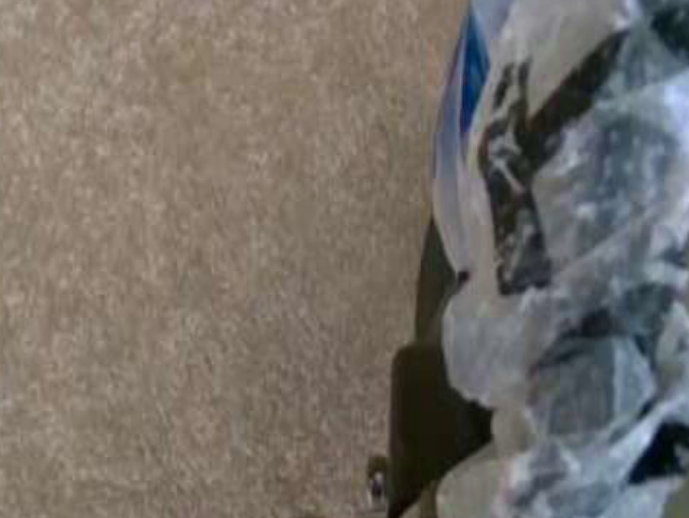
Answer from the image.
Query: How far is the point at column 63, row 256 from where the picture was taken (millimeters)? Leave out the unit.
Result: 389
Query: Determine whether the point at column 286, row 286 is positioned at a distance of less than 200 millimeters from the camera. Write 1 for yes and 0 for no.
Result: 0
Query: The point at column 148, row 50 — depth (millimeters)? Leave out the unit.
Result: 407
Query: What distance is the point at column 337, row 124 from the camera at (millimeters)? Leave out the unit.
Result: 399
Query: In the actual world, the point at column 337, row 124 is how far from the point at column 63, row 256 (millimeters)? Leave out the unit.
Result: 155
